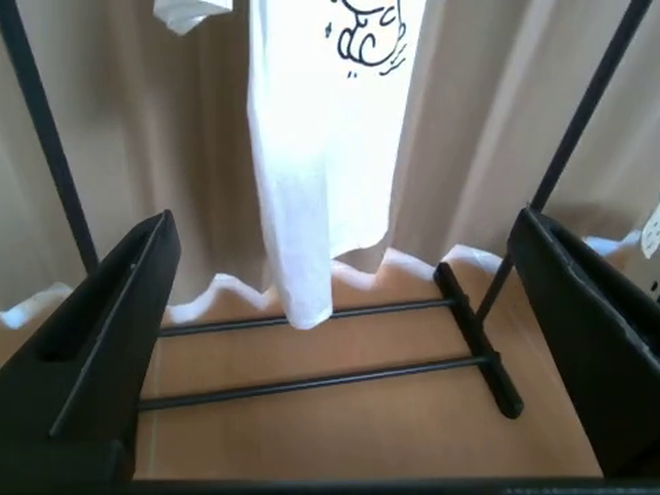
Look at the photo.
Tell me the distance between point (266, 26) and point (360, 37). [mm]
That's roughly 200 mm.
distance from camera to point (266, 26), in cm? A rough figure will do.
Looks like 33 cm.
